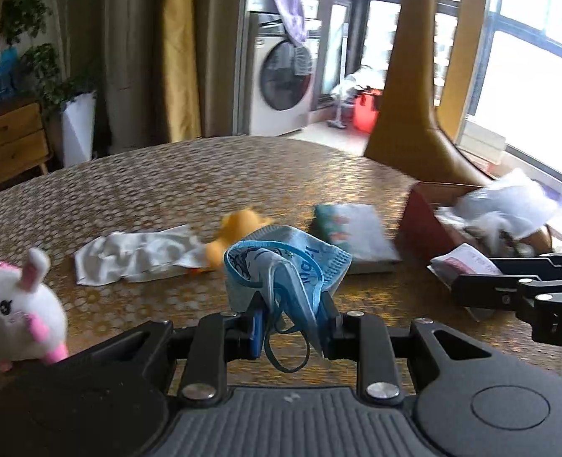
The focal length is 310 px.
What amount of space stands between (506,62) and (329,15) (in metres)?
1.41

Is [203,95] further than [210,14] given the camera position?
Yes

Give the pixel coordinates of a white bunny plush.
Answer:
(13, 309)

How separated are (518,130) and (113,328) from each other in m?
2.69

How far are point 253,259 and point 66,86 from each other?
1669 millimetres

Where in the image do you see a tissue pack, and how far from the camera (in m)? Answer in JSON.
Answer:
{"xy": [353, 238], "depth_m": 0.371}

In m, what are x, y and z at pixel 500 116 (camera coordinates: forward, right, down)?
(1.896, 1.715, -0.872)

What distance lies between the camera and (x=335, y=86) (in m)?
2.48

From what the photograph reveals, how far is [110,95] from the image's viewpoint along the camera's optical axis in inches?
55.47

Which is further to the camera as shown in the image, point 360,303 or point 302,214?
point 302,214

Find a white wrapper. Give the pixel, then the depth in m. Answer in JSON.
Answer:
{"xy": [134, 257], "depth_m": 0.328}

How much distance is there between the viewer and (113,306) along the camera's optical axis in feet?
0.94

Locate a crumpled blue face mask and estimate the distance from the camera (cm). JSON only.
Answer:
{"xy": [285, 262], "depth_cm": 12.9}

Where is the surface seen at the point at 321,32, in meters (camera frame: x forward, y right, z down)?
(1.963, 0.289, -1.427)

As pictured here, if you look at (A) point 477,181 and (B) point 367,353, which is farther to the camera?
(A) point 477,181

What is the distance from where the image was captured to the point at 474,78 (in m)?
0.80

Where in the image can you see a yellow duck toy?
(235,238)

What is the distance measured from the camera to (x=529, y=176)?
183.4 centimetres

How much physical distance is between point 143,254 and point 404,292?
29.9 centimetres

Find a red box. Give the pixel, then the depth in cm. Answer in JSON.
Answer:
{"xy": [420, 221], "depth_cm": 38.7}

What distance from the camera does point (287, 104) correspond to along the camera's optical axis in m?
1.97

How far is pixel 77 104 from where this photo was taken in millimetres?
1253

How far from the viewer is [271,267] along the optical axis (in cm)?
13.0
